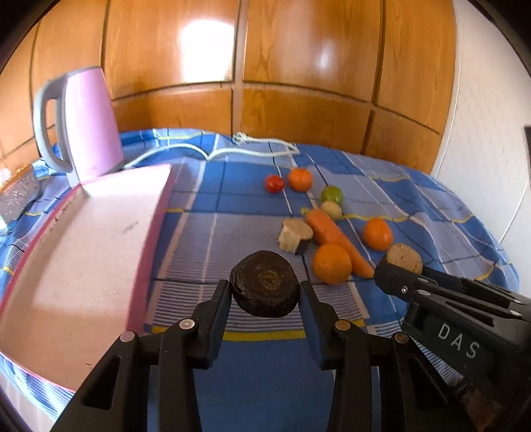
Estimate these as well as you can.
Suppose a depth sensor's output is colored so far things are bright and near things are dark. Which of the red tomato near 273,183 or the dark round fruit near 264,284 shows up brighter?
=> the red tomato
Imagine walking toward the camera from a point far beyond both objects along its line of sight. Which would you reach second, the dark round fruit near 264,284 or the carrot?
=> the dark round fruit
